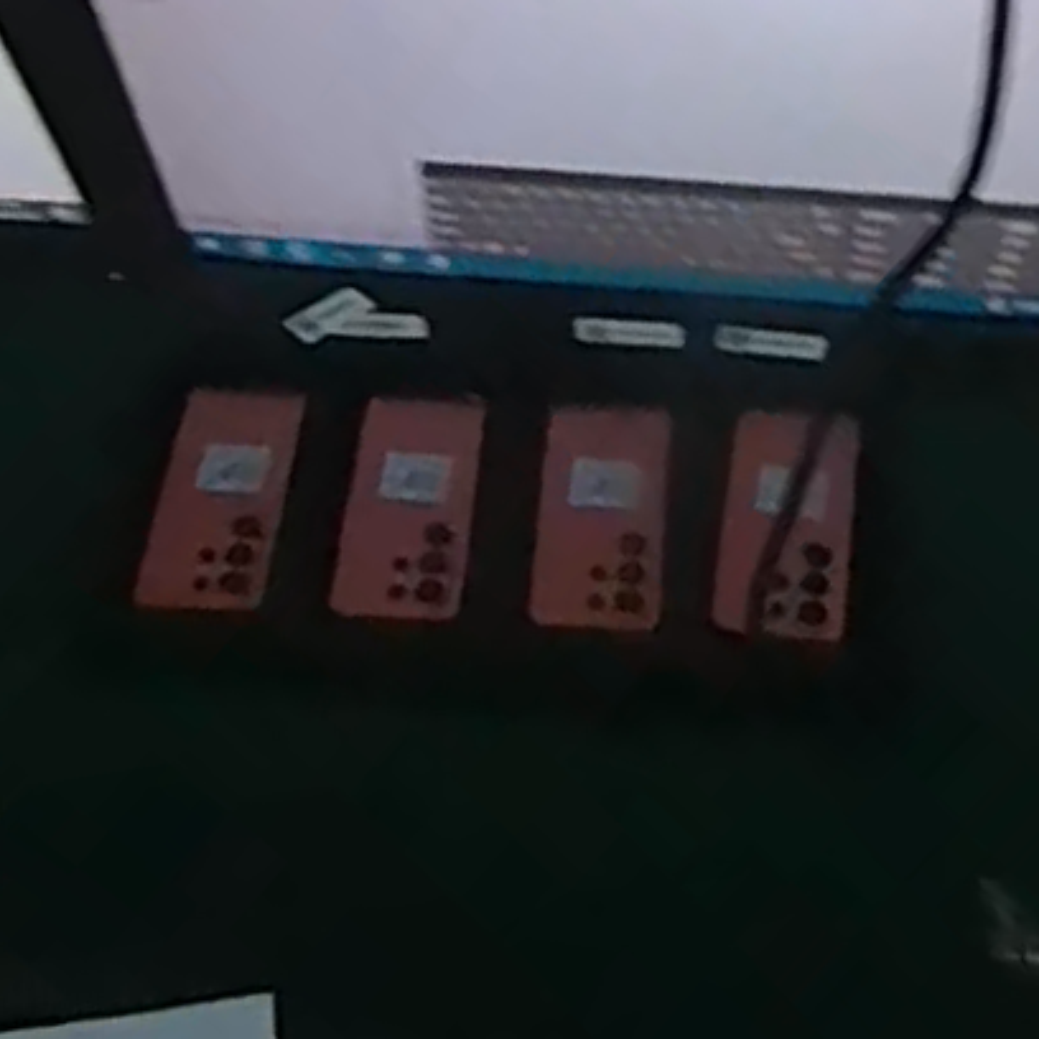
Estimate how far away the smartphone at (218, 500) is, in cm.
93.7
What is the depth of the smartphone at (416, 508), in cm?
91.6
